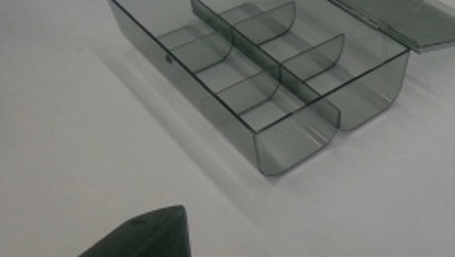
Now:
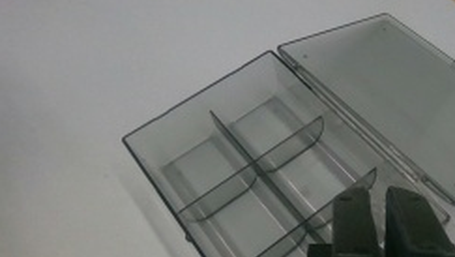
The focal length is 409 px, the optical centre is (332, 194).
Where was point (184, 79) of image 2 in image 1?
out of view
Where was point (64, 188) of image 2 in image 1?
[35, 56]
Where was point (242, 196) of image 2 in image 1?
[216, 65]
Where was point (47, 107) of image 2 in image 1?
[21, 0]
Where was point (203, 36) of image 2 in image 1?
out of view
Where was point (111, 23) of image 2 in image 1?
out of view
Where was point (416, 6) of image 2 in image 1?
out of view
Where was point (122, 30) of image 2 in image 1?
out of view
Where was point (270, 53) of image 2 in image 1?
out of view
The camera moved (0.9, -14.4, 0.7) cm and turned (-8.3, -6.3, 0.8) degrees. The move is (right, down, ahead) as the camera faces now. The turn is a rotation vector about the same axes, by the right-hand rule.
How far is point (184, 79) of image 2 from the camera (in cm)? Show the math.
In image 1: out of view, so can't triangulate
Estimated depth ≈ 35.7 cm
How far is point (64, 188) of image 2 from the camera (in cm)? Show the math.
In image 1: (35, 56)
Lens distortion: small
With the camera's turn undone = (35, 56) rotated by (8.3, 6.3, -0.8) degrees = (82, 3)
Shift in y = 3 - 188 = -185 px
Pixels from centre = 3 - 194 = -191 px
Depth = (focal length · move down - pixels from centre · move ahead) / shift = (409 · (-14.4) - (-191) · 0.7) / (-185) = (-5889.6 - (-133.7)) / (-185) = -5755.9 / (-185) = 31.1 cm
